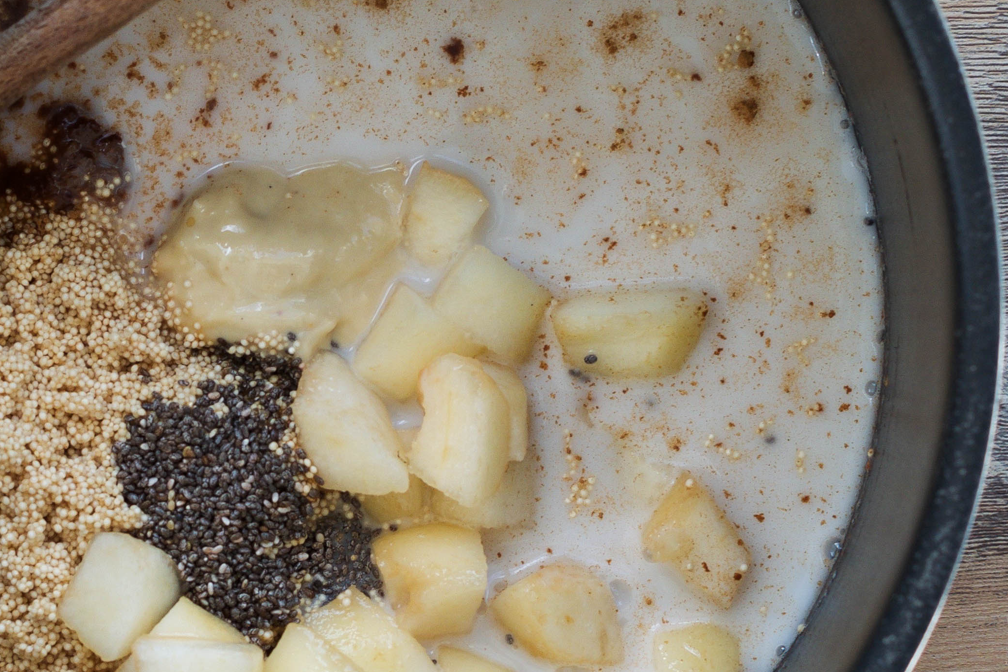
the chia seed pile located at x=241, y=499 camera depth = 31cm
